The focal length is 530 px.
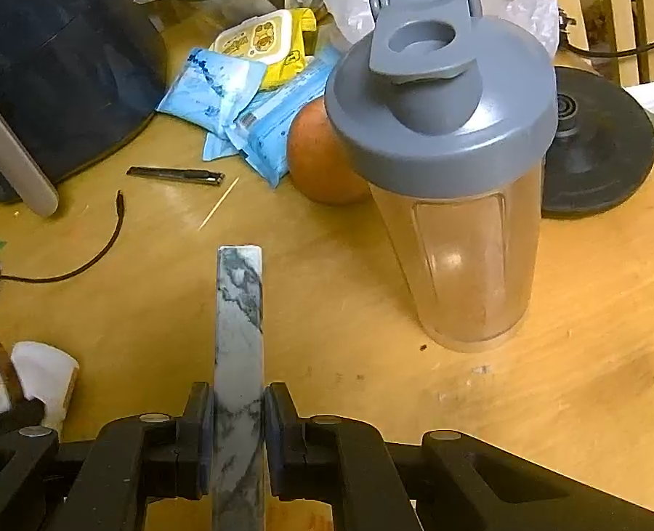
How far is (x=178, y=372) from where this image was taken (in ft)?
1.199

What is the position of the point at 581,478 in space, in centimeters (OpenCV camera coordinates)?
(14.0, 11.1, 25.4)

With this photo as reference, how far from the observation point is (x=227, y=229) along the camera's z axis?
42.9 cm

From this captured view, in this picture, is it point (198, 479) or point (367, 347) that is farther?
point (367, 347)

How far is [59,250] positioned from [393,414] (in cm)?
35.7

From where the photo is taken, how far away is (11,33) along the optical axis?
39.9 centimetres

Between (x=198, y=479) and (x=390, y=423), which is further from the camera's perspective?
(x=390, y=423)

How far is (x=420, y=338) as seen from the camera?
33.0cm

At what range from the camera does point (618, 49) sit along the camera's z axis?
1.575ft

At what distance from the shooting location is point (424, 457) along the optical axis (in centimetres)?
9.1

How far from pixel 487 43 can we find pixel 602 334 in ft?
0.649

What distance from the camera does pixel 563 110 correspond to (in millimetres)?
348

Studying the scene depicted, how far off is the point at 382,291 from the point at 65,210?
35.3cm

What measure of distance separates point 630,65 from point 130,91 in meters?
0.534

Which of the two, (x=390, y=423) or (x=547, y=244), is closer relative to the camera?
(x=390, y=423)

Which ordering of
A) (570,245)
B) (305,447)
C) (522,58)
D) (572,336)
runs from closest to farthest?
(305,447) < (522,58) < (572,336) < (570,245)

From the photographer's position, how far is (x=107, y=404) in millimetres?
365

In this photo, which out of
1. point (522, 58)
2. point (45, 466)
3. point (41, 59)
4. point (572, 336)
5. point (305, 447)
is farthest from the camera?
point (41, 59)

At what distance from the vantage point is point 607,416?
0.268 m

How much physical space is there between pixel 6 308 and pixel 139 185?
0.180m

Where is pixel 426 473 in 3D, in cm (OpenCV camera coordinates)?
(1.8, 3.5, 8.8)

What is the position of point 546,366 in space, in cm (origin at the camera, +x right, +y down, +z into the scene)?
(12.9, 5.7, 29.6)

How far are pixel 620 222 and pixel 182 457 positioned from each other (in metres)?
0.334
